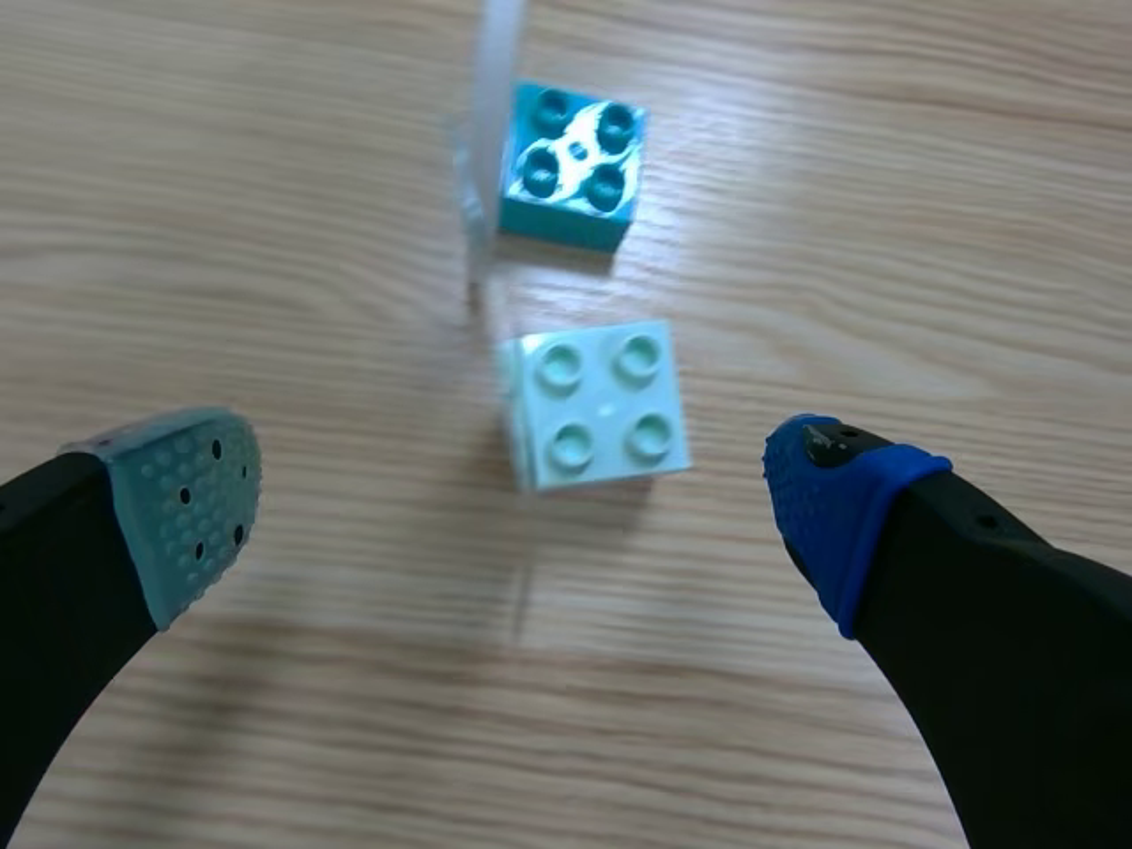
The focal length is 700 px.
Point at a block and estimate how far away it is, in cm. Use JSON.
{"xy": [572, 167], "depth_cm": 16.7}
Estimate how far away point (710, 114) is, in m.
0.20
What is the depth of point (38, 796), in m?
0.16
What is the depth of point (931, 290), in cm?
19.6
